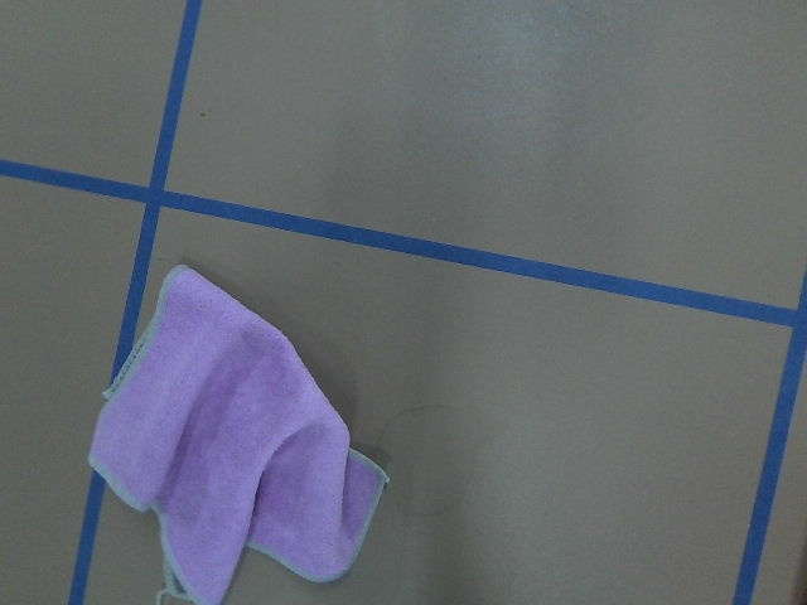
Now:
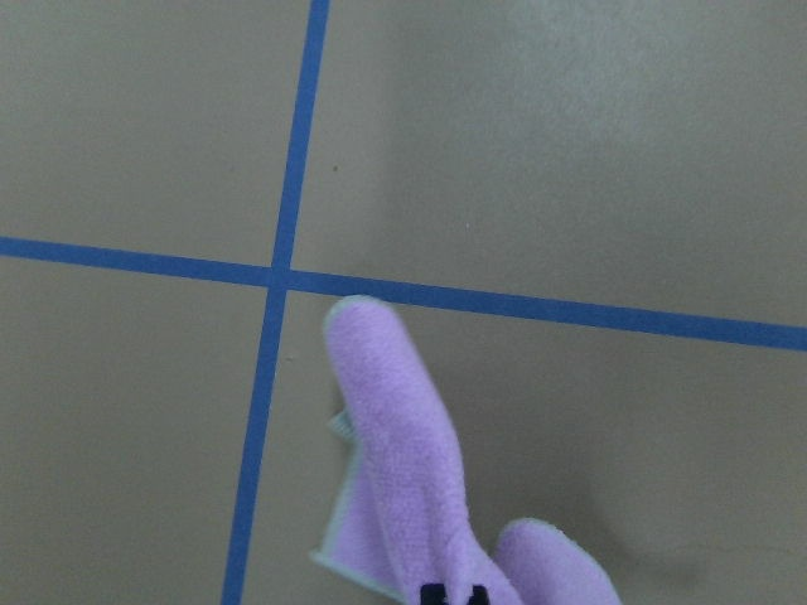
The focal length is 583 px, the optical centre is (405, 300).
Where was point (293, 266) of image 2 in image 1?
[166, 188]
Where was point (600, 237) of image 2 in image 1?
[395, 185]
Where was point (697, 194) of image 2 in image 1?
[466, 159]
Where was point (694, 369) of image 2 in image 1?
[449, 286]
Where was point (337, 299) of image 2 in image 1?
[198, 216]
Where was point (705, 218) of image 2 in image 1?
[469, 177]
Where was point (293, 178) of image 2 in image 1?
[170, 118]
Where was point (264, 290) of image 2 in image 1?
[142, 204]
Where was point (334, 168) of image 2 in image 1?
[203, 113]
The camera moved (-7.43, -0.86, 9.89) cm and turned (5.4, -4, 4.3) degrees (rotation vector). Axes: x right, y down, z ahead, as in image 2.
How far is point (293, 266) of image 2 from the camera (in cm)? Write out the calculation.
Match in image 1: (166, 188)
Lens distortion: small
Without the rotation = (166, 188) rotated by (-5.4, 4, -4.3) degrees = (209, 262)
Disparity in x = 209 - 293 = -84 px
Pixels from centre = 209 - 405 = -196 px
Depth = (focal length · move right - pixels from centre · move ahead) / disparity = (583 · (-7.43) - (-196) · 9.89) / (-84) = (-4331.69 - (-1938.44)) / (-84) = -2393.25 / (-84) = 28.5 cm
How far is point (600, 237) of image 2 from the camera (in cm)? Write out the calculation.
Match in image 1: (395, 185)
Lens distortion: small
Without the rotation = (395, 185) rotated by (-5.4, 4, -4.3) degrees = (429, 241)
Disparity in x = 429 - 600 = -171 px
Pixels from centre = 429 - 405 = 24 px
Depth = (focal length · move right - pixels from centre · move ahead) / disparity = (583 · (-7.43) - 24 · 9.89) / (-171) = (-4331.69 - 237.36) / (-171) = -4569.05 / (-171) = 26.7 cm
